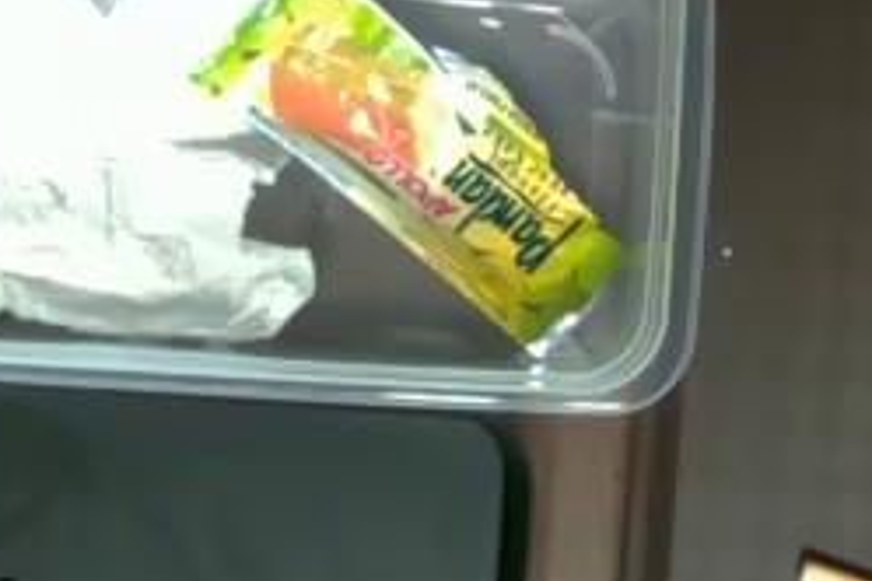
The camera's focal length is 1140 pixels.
How wide does the snack wrapper measure?
Answer:
2.2 inches
Need the snack wrapper's length.
Answer:
5.2 inches
